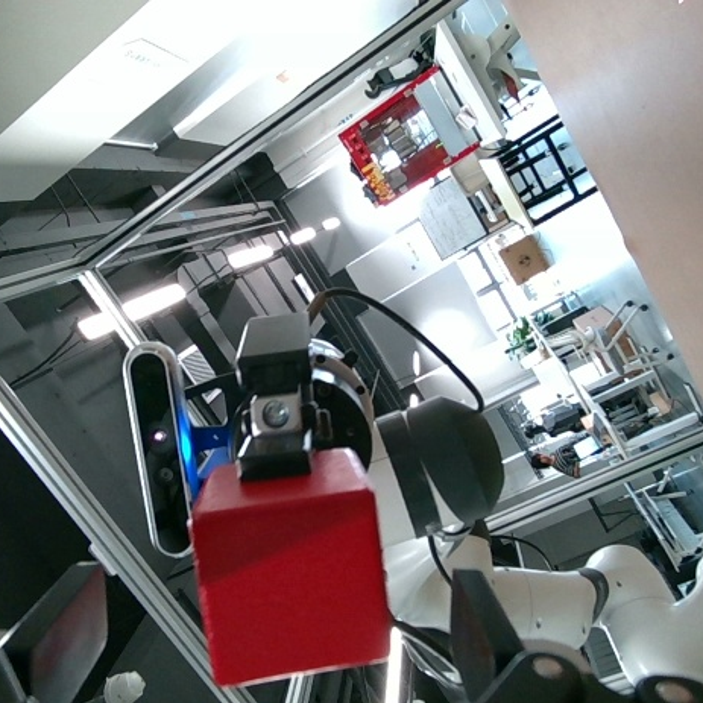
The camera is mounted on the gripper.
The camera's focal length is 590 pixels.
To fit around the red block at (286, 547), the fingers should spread 1.7 inches.
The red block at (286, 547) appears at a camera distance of 5.4 inches.
